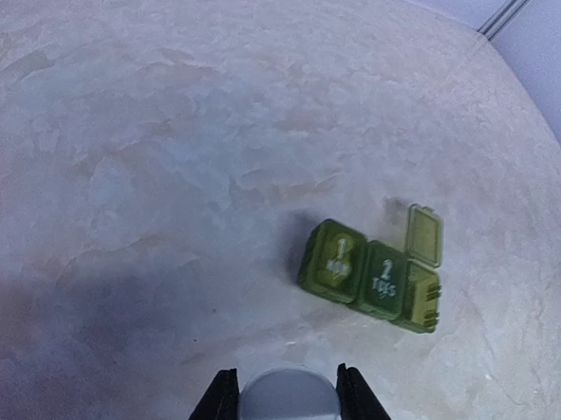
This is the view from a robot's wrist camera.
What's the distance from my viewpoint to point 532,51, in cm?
Around 54.6 cm.
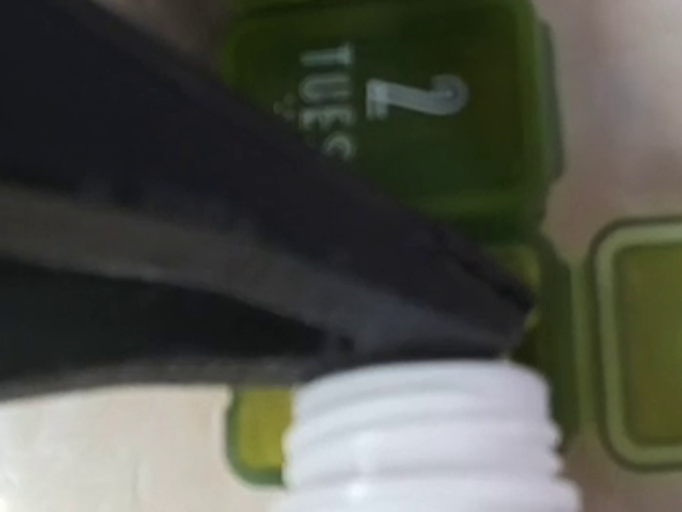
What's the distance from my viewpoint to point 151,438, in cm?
Around 13.9 cm.
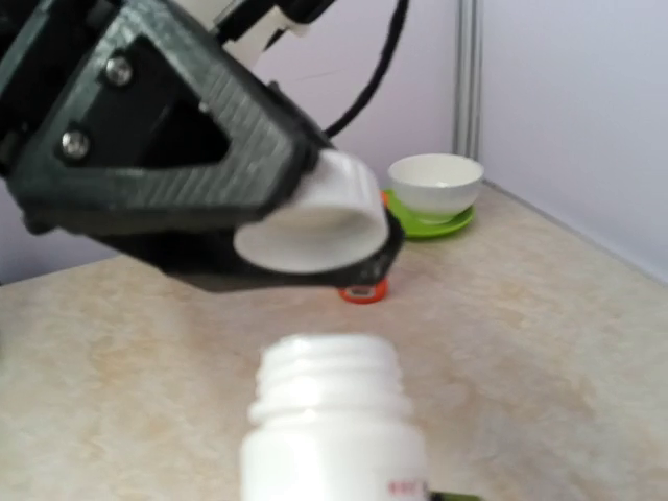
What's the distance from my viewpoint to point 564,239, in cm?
Around 63.7 cm.
